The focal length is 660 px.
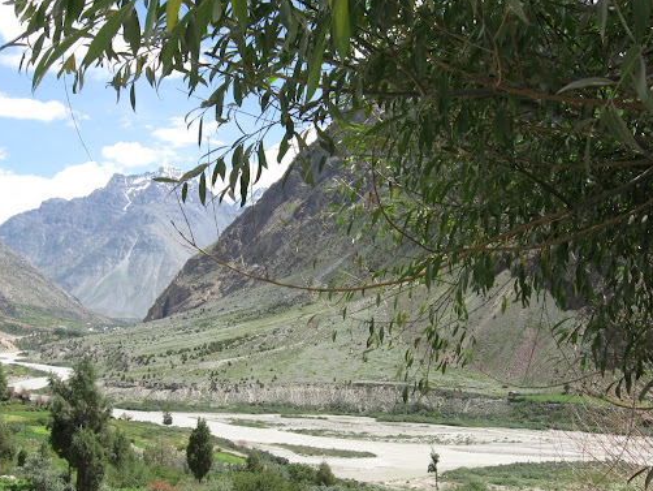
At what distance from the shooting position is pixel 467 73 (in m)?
2.13

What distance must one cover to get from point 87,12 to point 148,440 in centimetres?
3681

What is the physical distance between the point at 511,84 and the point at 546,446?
43342mm

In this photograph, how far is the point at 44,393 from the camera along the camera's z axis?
56922 millimetres

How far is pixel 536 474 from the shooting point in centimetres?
3289

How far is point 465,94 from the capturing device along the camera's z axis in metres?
2.13

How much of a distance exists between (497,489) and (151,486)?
55.5 feet

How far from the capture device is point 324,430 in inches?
2129

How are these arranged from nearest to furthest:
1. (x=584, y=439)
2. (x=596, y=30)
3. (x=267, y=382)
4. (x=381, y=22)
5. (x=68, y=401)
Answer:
1. (x=381, y=22)
2. (x=596, y=30)
3. (x=584, y=439)
4. (x=68, y=401)
5. (x=267, y=382)

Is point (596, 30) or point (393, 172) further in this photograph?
point (393, 172)

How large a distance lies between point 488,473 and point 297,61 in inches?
1412

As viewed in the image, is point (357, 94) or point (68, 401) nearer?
point (357, 94)

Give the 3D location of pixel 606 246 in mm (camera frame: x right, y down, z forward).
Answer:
(1380, 6, 3233)

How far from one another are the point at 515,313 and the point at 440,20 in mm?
64224

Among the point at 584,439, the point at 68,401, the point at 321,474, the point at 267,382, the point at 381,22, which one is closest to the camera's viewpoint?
the point at 381,22

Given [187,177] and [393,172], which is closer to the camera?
[187,177]

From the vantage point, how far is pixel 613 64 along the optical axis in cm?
244

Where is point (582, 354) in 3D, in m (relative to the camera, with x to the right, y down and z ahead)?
(1.48, 0.63, 3.78)

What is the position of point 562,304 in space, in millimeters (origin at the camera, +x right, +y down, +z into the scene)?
(1187, 294, 3300)

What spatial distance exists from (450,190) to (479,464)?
37164 millimetres

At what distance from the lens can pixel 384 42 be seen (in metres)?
2.44

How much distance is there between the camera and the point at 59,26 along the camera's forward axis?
6.68ft

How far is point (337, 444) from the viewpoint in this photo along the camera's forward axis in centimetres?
4683
